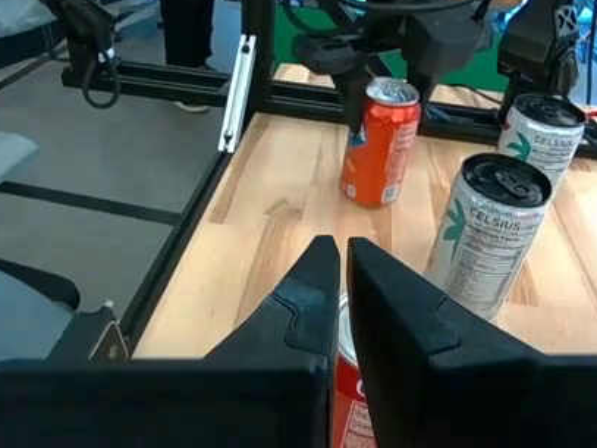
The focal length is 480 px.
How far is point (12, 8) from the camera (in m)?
2.489
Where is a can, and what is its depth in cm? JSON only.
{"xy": [379, 141], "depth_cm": 45.0}
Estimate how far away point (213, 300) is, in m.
0.390
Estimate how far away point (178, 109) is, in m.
2.465
